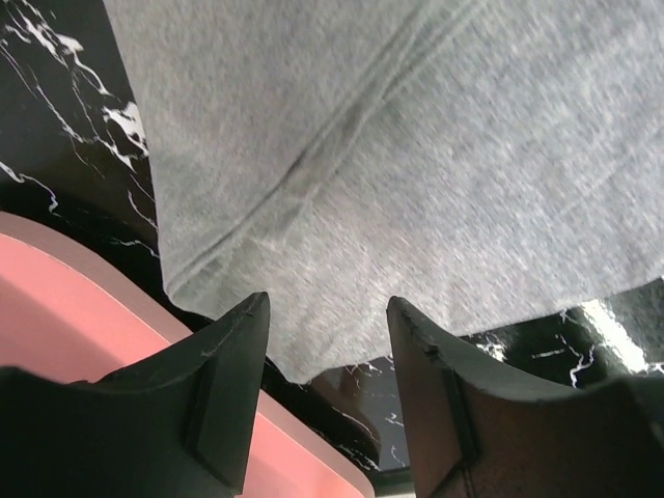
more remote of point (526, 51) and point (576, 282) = point (576, 282)
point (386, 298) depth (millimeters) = 211
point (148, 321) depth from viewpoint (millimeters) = 228
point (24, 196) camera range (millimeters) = 226
